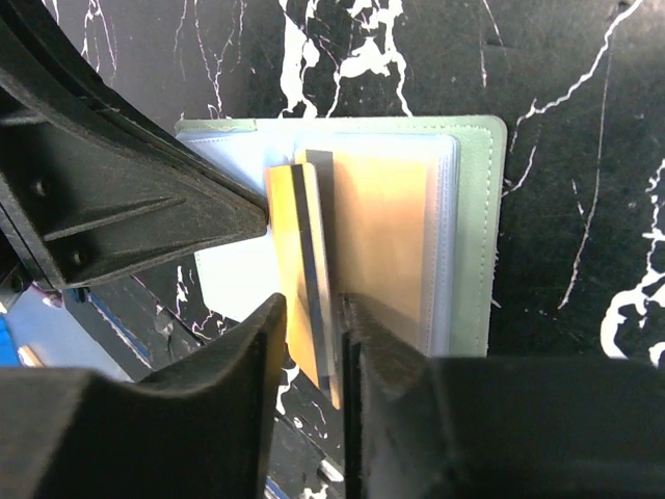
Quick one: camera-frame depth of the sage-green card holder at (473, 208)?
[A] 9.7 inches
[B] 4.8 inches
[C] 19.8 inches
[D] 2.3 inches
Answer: [B] 4.8 inches
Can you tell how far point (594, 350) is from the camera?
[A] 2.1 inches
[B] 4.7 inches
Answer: [B] 4.7 inches
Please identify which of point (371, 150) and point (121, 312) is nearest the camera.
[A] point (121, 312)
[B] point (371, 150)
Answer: [B] point (371, 150)
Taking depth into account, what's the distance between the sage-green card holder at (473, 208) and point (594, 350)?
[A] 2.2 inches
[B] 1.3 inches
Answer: [A] 2.2 inches
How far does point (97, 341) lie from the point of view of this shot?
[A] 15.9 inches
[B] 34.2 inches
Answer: [A] 15.9 inches
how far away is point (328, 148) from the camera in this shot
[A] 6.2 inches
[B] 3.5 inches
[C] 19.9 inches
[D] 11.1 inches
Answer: [A] 6.2 inches
